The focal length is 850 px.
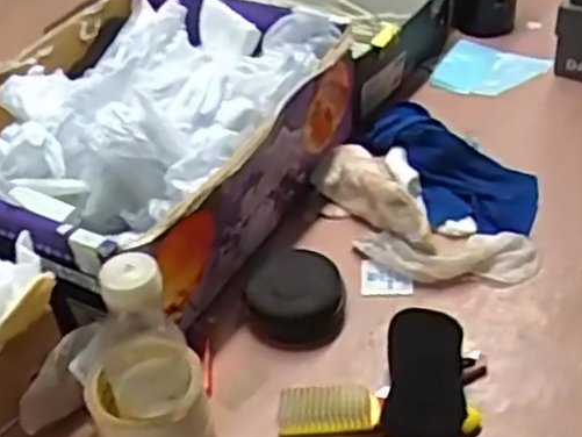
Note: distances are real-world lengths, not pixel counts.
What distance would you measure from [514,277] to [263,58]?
12.85 inches

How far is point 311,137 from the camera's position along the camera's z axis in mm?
883

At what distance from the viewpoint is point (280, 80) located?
828mm

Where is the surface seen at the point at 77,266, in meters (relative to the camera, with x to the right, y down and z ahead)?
(-0.172, 0.039, 0.677)

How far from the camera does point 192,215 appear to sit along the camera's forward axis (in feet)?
2.293

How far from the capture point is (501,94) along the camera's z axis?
41.63 inches

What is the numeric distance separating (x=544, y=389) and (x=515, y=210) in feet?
0.760

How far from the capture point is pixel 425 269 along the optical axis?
797 millimetres

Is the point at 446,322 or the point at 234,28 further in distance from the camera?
the point at 234,28

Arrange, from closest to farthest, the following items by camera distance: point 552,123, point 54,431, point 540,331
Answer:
point 54,431, point 540,331, point 552,123

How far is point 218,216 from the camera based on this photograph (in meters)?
0.742

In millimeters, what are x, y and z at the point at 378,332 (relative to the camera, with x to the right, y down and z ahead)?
(78, 102, 762)

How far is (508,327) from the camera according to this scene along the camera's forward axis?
759mm

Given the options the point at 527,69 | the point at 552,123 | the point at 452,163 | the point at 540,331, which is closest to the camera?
the point at 540,331

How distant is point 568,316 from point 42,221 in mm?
462

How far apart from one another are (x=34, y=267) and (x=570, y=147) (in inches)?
23.76

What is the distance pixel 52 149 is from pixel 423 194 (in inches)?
14.77

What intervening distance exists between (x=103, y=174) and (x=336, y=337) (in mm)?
262

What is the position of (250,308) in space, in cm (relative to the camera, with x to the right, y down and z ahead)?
(-3.7, 8.1, 76.0)

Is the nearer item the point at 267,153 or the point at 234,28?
the point at 267,153

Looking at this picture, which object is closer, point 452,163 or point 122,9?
point 452,163

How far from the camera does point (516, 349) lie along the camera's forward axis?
0.736 m

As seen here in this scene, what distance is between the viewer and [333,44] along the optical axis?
0.913 meters
